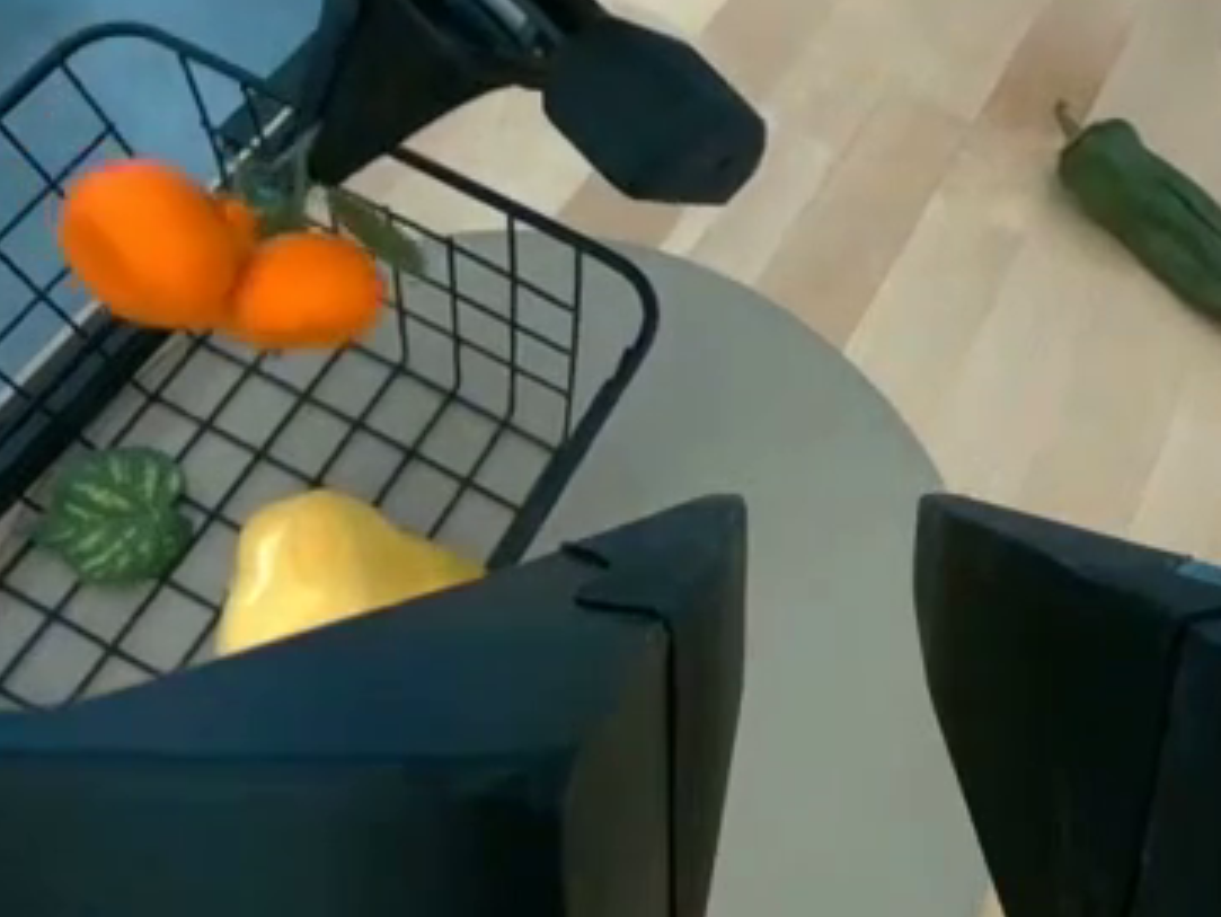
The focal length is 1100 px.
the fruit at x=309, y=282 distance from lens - 0.31 m
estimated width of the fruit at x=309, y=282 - 0.04 m
